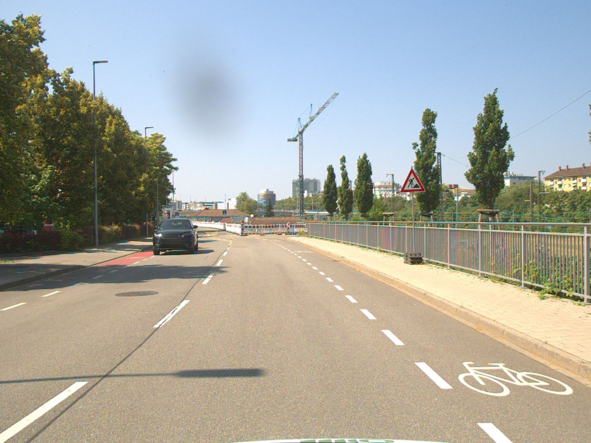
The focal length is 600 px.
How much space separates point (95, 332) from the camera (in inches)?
329

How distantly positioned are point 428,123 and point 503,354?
1965 cm

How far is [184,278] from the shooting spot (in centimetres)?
1620

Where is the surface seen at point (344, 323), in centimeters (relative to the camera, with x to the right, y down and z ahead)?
(73, 147, 896)

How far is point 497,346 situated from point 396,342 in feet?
4.07

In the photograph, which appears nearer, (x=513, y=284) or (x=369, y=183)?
(x=513, y=284)

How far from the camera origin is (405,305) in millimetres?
10936

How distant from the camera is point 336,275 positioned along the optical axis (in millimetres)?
16929

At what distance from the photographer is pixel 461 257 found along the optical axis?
16.3 metres

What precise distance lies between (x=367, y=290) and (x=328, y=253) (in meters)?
14.6

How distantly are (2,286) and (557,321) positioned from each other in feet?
40.9

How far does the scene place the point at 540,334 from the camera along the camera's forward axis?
24.3 feet

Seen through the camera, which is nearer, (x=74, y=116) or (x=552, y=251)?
(x=552, y=251)

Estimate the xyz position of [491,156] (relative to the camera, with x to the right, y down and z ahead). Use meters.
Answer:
(5.99, -1.89, 17.98)

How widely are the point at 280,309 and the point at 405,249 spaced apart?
507 inches

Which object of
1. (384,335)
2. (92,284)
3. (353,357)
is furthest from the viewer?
(92,284)

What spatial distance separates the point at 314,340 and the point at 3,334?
4437mm

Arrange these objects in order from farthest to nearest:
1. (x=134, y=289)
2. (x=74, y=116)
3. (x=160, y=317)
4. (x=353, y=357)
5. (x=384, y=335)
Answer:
(x=74, y=116), (x=134, y=289), (x=160, y=317), (x=384, y=335), (x=353, y=357)

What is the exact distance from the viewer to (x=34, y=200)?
96.5 feet

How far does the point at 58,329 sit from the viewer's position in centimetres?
876

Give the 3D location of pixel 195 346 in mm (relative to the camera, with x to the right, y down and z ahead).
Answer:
(-1220, 1452, 7351)

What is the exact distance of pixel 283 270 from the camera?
1850cm
